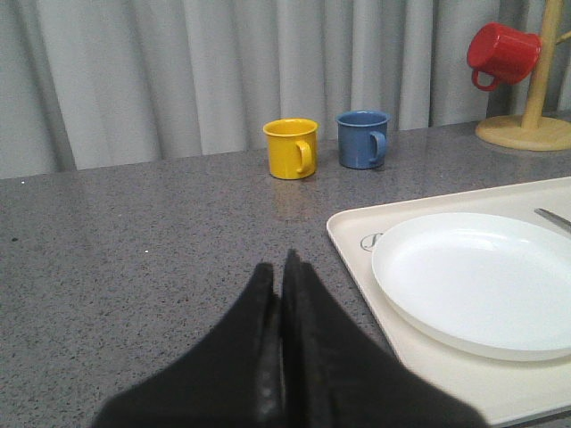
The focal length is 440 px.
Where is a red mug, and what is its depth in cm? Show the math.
Pixel: (502, 53)
Edges: (469, 50), (532, 69)
Size in the image = sqrt((532 - 469)**2 + (69 - 50)**2) = 66 px
True size ~ 9.2 cm
Depth = focal length * true size / size in the image = 440 * 9.2 / 66 = 61.3 cm
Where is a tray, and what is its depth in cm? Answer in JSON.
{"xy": [510, 392], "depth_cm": 28.1}
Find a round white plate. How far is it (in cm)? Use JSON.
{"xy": [480, 281], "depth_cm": 38.0}
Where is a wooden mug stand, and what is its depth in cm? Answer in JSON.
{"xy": [532, 131], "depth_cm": 69.9}
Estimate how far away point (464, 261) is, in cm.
40.7
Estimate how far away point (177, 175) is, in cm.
66.0
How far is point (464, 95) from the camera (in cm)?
78.2
